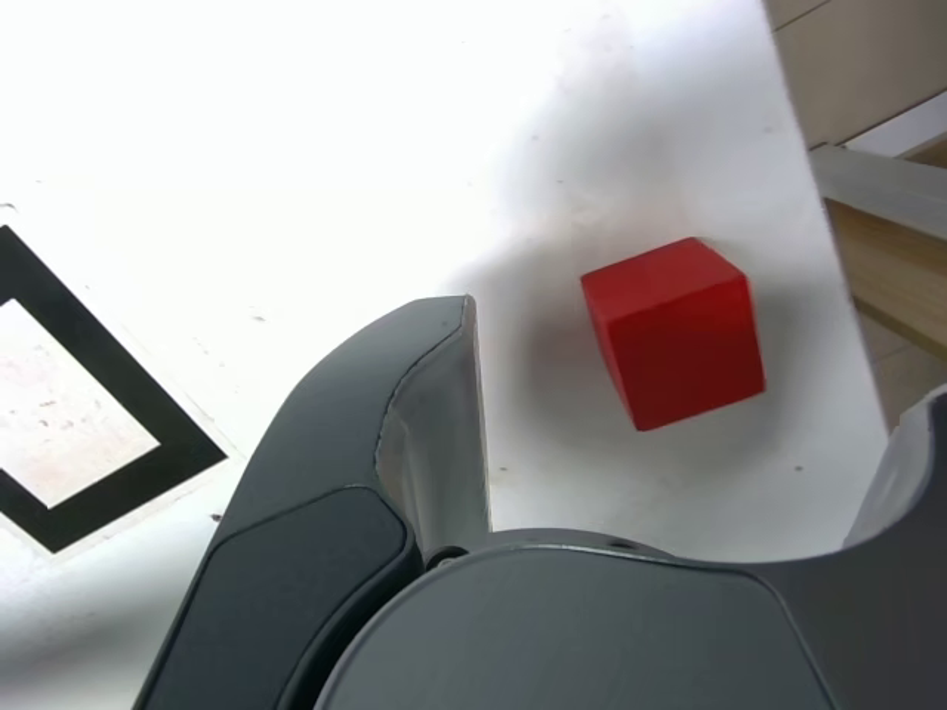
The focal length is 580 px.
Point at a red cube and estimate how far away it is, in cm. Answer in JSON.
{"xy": [672, 309], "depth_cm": 16.2}
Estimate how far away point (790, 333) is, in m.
0.208
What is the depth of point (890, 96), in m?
0.871
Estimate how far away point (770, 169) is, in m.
0.183
